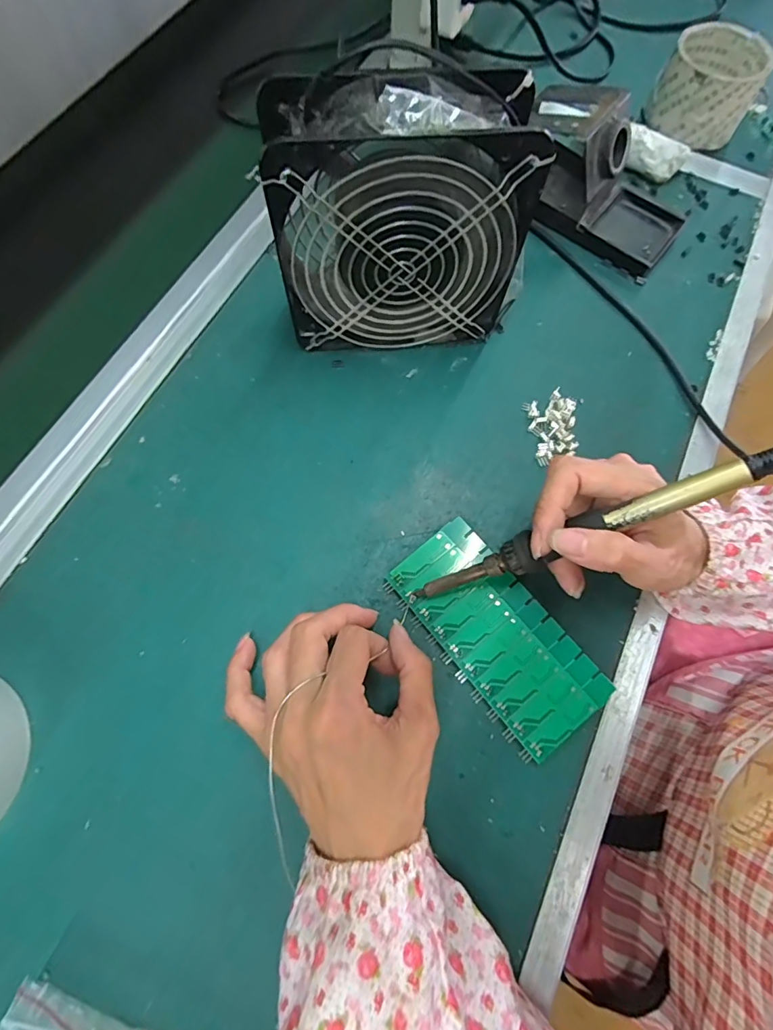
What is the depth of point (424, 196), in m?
0.265
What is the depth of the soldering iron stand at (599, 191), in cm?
37.9
